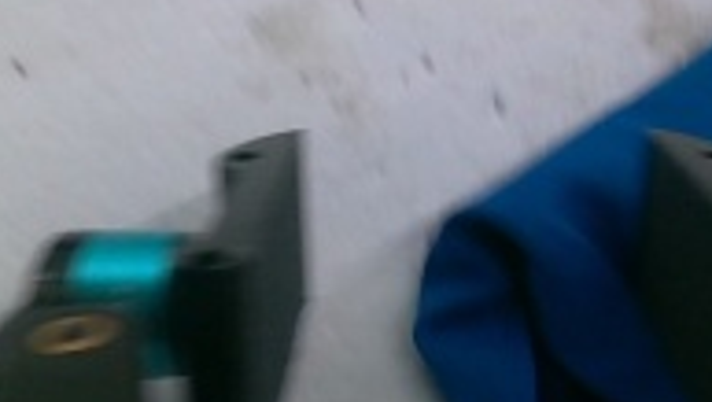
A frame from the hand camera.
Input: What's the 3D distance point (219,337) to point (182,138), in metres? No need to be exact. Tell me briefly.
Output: The distance separating point (219,337) and point (182,138) is roughly 0.05 metres.
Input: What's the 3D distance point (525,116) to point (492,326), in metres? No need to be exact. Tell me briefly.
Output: The distance separating point (525,116) and point (492,326) is roughly 0.05 metres.
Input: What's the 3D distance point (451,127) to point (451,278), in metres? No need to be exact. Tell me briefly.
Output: The distance separating point (451,127) and point (451,278) is roughly 0.04 metres.
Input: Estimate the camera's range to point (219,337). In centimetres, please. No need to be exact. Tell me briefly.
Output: In this image, the depth of point (219,337) is roughly 7 centimetres.
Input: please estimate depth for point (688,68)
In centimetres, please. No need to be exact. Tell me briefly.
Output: From the lens, point (688,68) is about 14 centimetres away.
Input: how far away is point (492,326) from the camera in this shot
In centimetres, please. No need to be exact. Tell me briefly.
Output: Point (492,326) sits 10 centimetres from the camera.
